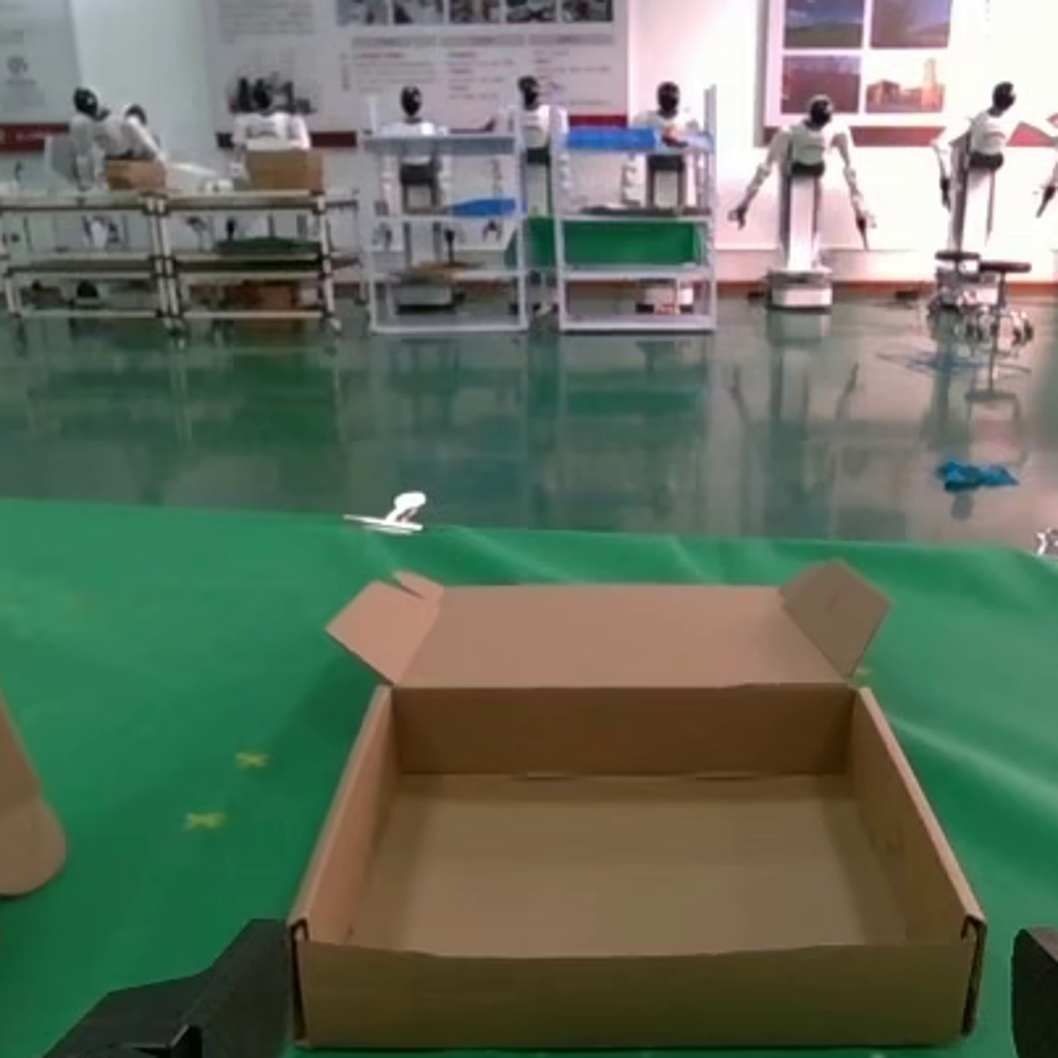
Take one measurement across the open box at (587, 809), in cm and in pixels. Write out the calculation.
Actual size ≈ 24.1 cm
Endpoints: (330, 813), (928, 805)
Size in the image = √((928 - 330)² + (813 - 805)²) = 598 px
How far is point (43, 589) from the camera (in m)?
0.728
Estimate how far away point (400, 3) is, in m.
5.497
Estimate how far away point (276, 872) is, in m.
0.448
